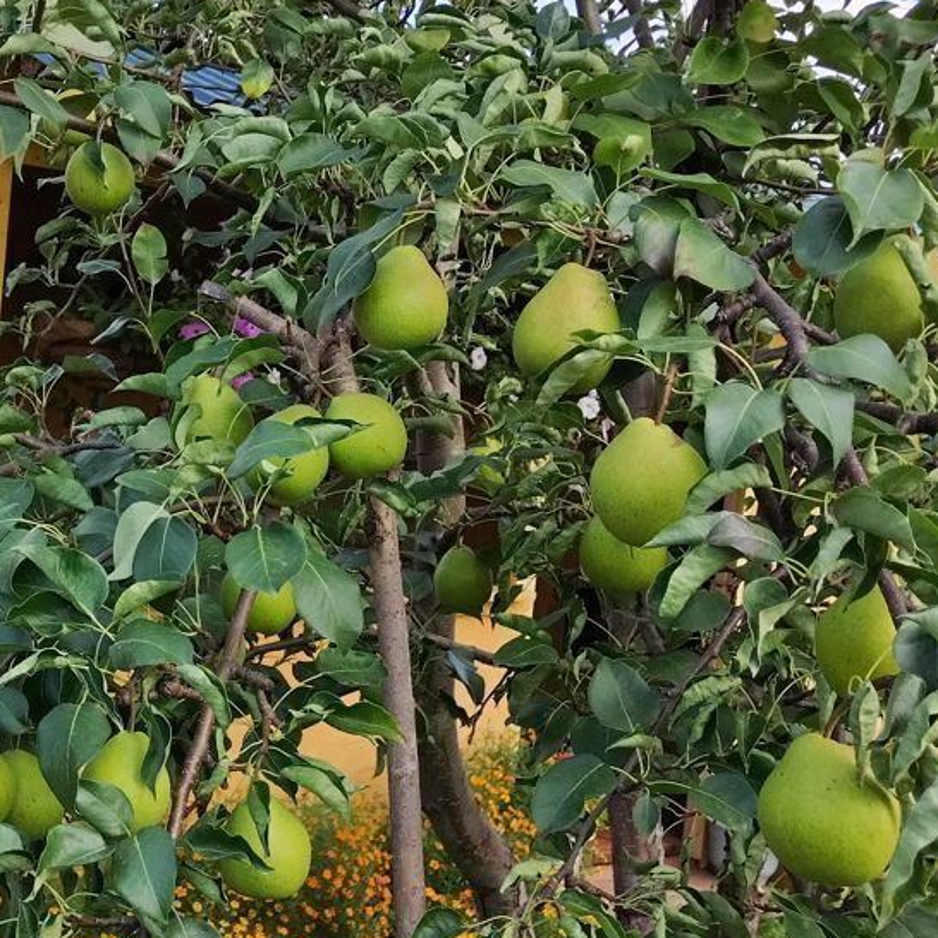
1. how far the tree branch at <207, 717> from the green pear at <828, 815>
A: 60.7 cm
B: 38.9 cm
B
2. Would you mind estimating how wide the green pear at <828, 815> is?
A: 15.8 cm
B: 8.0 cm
B
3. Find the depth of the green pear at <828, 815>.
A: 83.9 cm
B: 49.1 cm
A
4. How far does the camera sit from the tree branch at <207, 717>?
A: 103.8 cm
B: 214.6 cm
A
